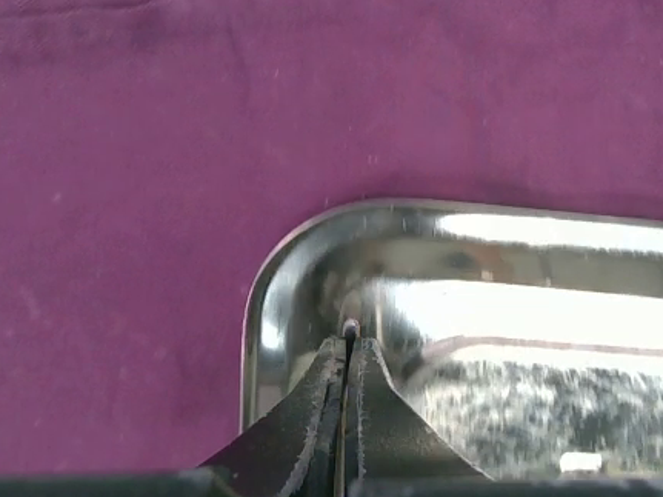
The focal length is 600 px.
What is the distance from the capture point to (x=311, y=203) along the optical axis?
0.484ft

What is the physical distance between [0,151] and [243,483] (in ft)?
0.385

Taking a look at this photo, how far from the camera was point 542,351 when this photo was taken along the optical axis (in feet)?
0.500

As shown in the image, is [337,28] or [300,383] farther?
[337,28]

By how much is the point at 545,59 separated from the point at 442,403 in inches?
3.54

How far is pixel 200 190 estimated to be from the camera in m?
0.148

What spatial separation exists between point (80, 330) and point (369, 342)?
7.6cm

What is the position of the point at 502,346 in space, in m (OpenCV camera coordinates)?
(0.044, 0.026, 0.153)

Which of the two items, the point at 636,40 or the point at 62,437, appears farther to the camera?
the point at 62,437

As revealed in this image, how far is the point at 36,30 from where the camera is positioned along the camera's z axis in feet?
0.460

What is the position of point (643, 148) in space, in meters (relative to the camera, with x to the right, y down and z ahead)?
(0.076, -0.024, 0.139)

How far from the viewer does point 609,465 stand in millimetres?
158

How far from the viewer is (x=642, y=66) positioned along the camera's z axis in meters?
0.134

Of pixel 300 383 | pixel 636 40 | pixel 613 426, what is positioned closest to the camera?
pixel 300 383

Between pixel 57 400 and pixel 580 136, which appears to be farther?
pixel 57 400

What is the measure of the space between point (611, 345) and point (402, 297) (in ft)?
0.187

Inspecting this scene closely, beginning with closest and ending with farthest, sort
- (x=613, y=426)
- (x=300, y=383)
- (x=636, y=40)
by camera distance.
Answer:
(x=300, y=383), (x=636, y=40), (x=613, y=426)

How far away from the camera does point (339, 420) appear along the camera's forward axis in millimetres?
95

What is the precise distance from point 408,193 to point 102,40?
7.8 centimetres

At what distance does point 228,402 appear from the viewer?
0.535 feet

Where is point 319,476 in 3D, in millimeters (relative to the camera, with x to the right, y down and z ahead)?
(-1, 27, 72)

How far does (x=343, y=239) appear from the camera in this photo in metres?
0.146
